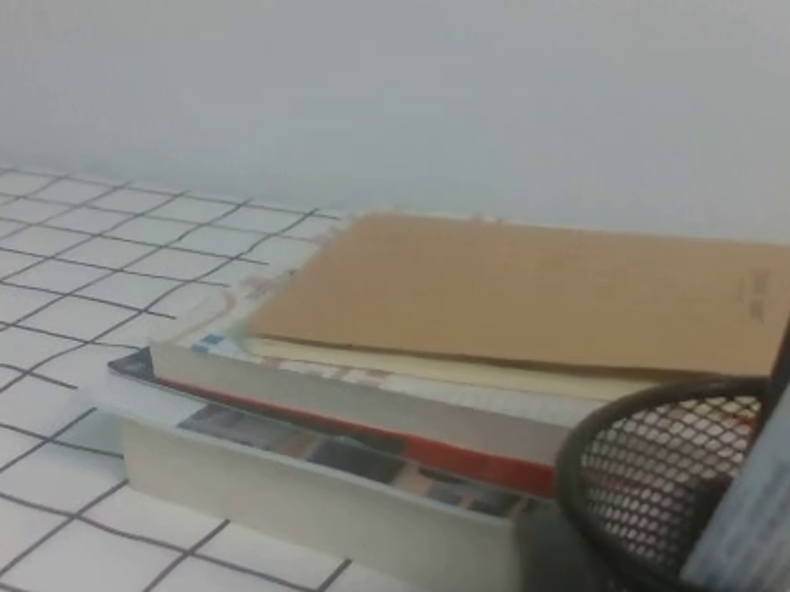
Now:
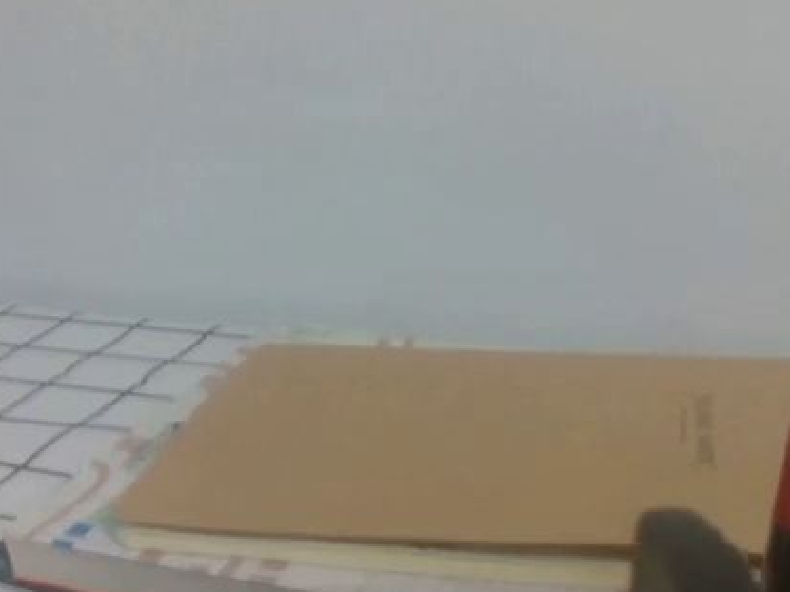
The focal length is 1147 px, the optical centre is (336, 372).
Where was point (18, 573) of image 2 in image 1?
[157, 374]
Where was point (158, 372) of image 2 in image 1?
[263, 243]
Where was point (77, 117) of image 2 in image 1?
[205, 5]
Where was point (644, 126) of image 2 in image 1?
[735, 41]
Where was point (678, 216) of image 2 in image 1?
[759, 128]
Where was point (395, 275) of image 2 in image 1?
[487, 171]
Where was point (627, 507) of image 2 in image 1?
[682, 346]
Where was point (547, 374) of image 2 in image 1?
[623, 247]
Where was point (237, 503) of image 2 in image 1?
[347, 324]
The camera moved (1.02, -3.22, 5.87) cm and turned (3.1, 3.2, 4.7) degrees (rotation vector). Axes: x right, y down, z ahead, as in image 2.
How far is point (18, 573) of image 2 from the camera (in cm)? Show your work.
Same point in image 1: (157, 374)
Lens distortion: small
Without the rotation = (157, 374) rotated by (-3.1, -3.2, -4.7) degrees = (94, 454)
Disparity in y = 454 − 573 = -119 px
Pixels from centre = 454 − 372 = 82 px
Depth = (focal length × move down − pixels from centre × move ahead) / disparity = (1147 × (-3.22) − 82 × 5.87) / (-119) = (-3693.34 − 481.34) / (-119) = -4174.68 / (-119) = 35.1 cm
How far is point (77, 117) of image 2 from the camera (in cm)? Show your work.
Same point in image 1: (205, 5)
Lens distortion: small
Without the rotation = (205, 5) rotated by (-3.1, -3.2, -4.7) degrees = (115, 84)
Disparity in x = 115 − 77 = 38 px
Pixels from centre = 115 − 336 = -221 px
Depth = (focal length × move right − pixels from centre × move ahead) / disparity = (1147 × 1.02 − (-221) × 5.87) / 38 = (1169.94 − (-1297.27)) / 38 = 2467.21 / 38 = 64.9 cm
